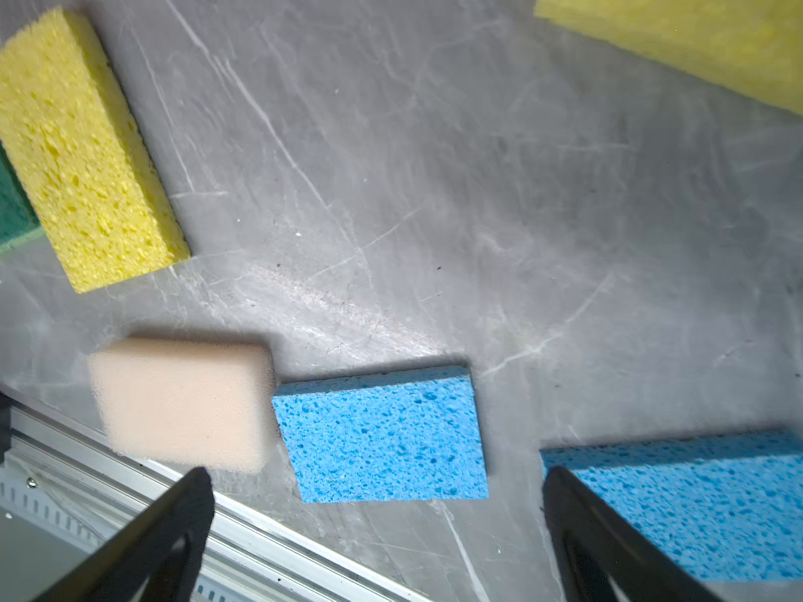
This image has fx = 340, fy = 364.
Checking alignment with the thick yellow sponge at (x=748, y=48): does the arm go left or right?
=> right
Is the bright yellow sponge at (x=48, y=91) rightward of where the gripper currently is? Return a boolean.
=> false
How far should the end effector advance along its axis to be level with the bright yellow sponge at (x=48, y=91), in millimetres?
=> about 137 millimeters
Along the approach direction, how far is the blue sponge at (x=380, y=435) past the fingertips, in millimetres?
=> about 84 millimeters
